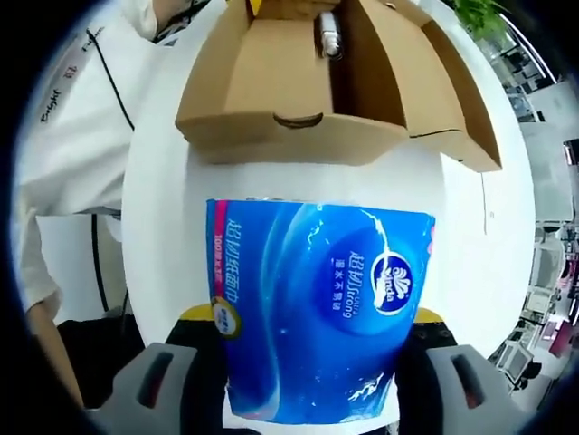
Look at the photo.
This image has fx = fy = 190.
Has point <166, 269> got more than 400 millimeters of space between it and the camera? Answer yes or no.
No
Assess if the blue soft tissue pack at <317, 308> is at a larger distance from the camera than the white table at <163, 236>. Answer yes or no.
No
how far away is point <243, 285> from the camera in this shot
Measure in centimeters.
6.1
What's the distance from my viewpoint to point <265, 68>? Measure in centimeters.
17.8
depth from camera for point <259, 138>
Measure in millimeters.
121
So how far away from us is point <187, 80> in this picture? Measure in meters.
0.082
